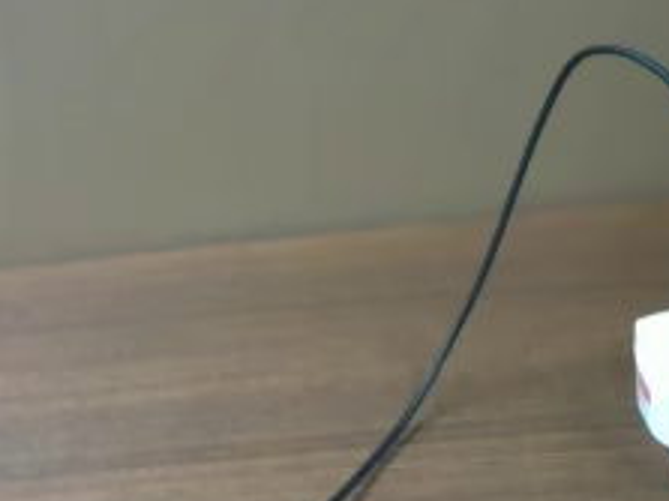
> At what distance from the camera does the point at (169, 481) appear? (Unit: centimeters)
Around 43.4 cm.
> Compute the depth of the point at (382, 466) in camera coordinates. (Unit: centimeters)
Around 41.5 cm.
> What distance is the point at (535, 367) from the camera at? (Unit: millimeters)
Around 458 mm.
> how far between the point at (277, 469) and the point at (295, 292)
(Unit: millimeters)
Around 163 mm.
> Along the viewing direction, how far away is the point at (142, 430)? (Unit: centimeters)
Around 47.4 cm.
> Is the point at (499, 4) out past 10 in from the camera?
Yes.
